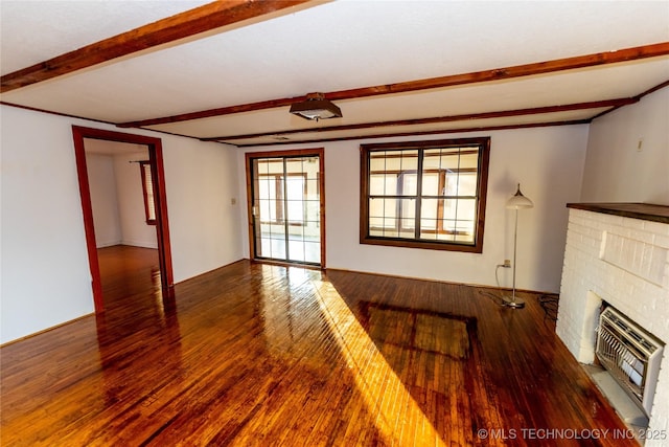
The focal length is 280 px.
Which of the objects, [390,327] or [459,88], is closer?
[459,88]

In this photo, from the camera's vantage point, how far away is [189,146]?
487 centimetres

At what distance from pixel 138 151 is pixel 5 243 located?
4.59 m

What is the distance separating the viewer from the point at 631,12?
1.43 metres

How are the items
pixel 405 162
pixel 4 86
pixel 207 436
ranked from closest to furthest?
pixel 207 436
pixel 4 86
pixel 405 162

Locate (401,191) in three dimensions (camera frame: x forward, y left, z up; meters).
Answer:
(4.91, -1.16, 0.56)

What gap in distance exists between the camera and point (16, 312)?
2979 mm

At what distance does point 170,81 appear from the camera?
2314mm

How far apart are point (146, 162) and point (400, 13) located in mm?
7402

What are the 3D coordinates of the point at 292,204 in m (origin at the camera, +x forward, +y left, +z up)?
(5.71, 0.85, 0.38)

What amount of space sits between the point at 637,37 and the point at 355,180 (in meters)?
3.66

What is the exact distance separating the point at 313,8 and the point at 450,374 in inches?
109

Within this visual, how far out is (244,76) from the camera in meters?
2.23

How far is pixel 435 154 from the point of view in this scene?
464 centimetres

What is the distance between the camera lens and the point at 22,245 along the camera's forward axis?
3.00 meters

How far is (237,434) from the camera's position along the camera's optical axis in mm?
1847

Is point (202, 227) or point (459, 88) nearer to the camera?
point (459, 88)

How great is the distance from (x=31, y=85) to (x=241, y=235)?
4.12 meters

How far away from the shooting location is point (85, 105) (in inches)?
115

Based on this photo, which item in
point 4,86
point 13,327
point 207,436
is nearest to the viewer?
point 207,436

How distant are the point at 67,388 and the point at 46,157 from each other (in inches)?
97.0

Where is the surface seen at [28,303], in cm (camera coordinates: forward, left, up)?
(307, 330, -86)

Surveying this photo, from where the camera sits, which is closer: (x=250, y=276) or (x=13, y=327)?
(x=13, y=327)
